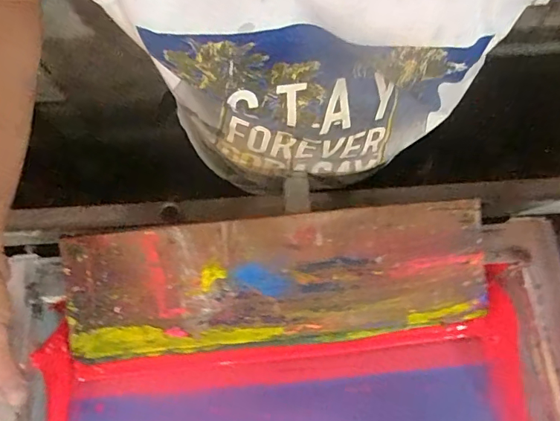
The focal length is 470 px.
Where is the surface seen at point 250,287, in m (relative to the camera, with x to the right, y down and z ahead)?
(-0.026, 0.070, 0.425)

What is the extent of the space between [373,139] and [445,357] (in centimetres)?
21.5

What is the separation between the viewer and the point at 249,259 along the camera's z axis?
42.2 cm

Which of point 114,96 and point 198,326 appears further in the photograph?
point 114,96

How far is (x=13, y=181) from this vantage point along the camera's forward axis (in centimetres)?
39.2

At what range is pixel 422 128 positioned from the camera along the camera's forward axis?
451 mm

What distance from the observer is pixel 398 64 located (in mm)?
332

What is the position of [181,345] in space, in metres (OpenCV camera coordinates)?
(-0.088, 0.122, 0.423)

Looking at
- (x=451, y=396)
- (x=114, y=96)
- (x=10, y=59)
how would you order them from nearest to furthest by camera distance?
1. (x=10, y=59)
2. (x=451, y=396)
3. (x=114, y=96)

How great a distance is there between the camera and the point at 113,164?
1072mm

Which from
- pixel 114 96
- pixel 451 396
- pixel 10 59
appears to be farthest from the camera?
pixel 114 96

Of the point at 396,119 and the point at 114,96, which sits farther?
the point at 114,96

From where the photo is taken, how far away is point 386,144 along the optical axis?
1.475ft

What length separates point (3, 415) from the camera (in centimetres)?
39.7

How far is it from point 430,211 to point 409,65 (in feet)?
0.48

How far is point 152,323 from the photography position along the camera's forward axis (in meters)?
0.42

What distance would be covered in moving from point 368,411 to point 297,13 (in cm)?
34.1

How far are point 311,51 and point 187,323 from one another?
0.841 feet

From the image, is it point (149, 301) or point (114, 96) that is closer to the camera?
point (149, 301)

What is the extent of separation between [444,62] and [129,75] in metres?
0.88

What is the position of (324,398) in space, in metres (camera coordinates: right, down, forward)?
(0.041, 0.172, 0.429)

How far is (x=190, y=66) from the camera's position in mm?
341

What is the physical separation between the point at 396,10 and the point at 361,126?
136 millimetres
